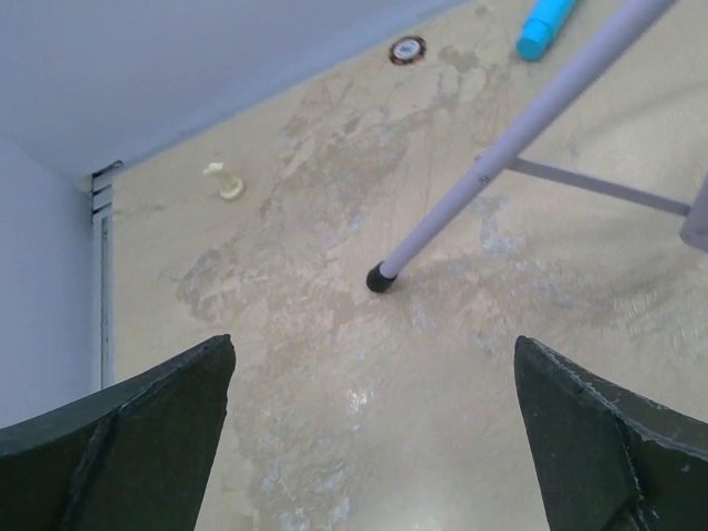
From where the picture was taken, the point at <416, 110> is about 445 mm away.
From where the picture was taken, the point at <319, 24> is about 511 mm away.
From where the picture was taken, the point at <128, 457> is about 93 mm away.
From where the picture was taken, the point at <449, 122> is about 424 mm away.
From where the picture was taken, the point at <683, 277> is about 294 mm away.
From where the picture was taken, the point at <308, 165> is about 462 mm away.
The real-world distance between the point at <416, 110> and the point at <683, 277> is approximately 268 mm.
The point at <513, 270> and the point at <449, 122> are 161 mm apart.
